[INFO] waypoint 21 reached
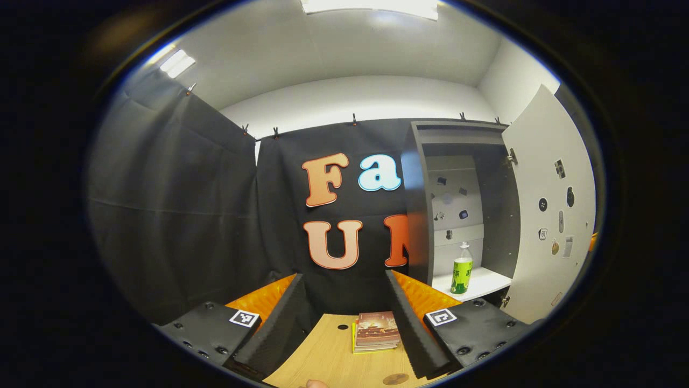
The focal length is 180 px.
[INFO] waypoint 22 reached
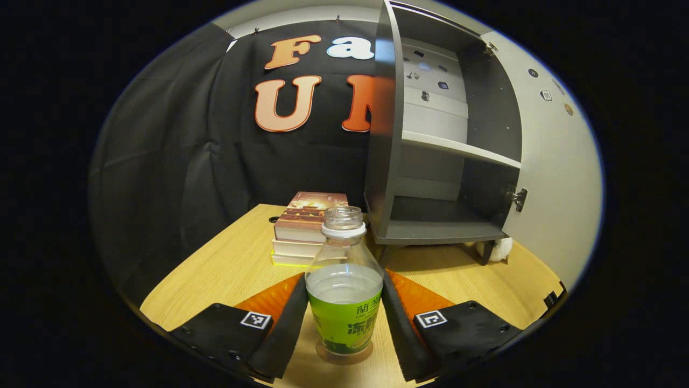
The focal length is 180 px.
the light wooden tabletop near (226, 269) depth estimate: 32cm
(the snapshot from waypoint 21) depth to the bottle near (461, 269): 39cm
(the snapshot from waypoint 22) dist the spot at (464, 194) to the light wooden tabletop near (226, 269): 79cm
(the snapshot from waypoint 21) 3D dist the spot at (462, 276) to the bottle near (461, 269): 3cm
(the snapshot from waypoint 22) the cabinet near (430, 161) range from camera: 53cm
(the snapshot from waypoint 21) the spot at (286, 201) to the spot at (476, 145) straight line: 103cm
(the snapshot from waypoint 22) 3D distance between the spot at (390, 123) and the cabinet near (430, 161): 34cm
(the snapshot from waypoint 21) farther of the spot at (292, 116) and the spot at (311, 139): the spot at (292, 116)
